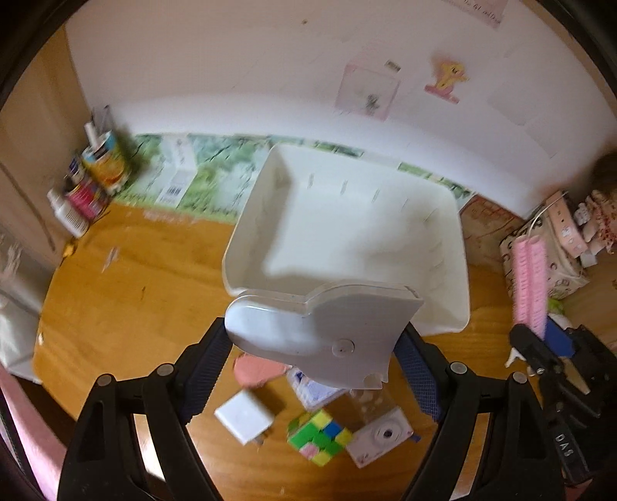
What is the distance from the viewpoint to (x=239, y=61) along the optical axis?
22.4 centimetres

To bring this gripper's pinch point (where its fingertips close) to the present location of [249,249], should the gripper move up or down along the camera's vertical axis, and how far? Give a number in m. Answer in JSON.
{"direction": "up", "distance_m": 0.046}

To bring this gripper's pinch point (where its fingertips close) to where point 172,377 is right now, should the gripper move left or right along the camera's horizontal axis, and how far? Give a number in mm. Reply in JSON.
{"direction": "left", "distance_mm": 47}

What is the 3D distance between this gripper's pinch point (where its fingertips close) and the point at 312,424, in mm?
168

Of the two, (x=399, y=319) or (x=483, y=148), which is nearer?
(x=399, y=319)

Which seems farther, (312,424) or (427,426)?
(427,426)

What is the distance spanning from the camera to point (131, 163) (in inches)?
16.02

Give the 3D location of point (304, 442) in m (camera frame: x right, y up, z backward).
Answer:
(-0.005, -0.202, -0.201)

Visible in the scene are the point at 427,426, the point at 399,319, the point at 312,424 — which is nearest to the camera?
the point at 399,319

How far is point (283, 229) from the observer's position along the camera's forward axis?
37.6 cm

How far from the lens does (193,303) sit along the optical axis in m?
0.312

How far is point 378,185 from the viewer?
37.9 centimetres

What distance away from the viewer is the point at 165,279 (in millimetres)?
321

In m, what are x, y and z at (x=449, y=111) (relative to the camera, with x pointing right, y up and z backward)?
(0.189, 0.197, -0.233)

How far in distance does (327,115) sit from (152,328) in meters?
0.399

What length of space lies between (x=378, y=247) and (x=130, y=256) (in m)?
0.431

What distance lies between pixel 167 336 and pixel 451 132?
503 millimetres

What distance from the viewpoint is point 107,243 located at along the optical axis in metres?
0.333

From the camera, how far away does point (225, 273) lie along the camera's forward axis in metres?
0.258

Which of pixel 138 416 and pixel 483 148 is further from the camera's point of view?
pixel 483 148

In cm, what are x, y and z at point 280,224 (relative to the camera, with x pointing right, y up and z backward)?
(-4.8, 5.4, -38.0)

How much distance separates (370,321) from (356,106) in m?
0.292

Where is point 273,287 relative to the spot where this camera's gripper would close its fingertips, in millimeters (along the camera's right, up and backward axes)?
(-51, -7, -202)

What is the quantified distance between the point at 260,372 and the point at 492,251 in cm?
51.2

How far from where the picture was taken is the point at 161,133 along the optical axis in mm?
339

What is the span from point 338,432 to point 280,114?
1.378ft

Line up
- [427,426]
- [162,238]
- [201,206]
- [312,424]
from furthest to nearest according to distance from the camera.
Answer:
1. [201,206]
2. [162,238]
3. [427,426]
4. [312,424]
